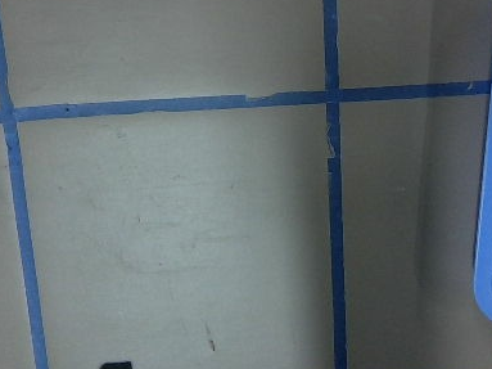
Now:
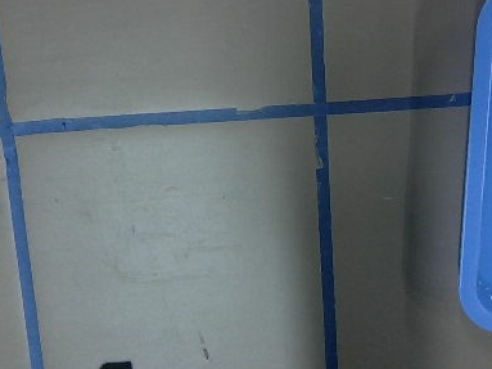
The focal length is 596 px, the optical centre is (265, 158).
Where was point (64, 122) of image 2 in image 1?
[68, 108]
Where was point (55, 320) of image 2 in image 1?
[59, 310]
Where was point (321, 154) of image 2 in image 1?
[333, 143]
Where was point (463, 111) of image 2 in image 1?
[481, 99]
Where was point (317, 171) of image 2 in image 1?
[329, 160]
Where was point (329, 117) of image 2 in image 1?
[341, 105]
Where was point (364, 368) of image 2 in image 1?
[373, 362]
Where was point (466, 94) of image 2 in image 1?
[486, 82]
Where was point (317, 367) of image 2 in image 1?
[326, 360]
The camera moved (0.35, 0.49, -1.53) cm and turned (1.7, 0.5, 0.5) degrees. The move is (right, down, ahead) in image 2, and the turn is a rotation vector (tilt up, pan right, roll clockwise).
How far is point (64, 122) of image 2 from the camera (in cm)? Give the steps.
Match in image 1: (68, 108)
Lens distortion: small
Corrected for the turn = (68, 108) rotated by (-1.7, -0.5, -0.5) degrees = (62, 127)
Shift in y = 127 - 122 = 5 px, too small to triangulate
Estimated depth ~ 45.5 cm
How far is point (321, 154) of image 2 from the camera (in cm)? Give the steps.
Match in image 1: (333, 143)
Lens distortion: small
Corrected for the turn = (333, 143) rotated by (-1.7, -0.5, -0.5) degrees = (328, 160)
Shift in x = 328 - 321 = 7 px, too small to triangulate
Estimated depth ~ 46.2 cm
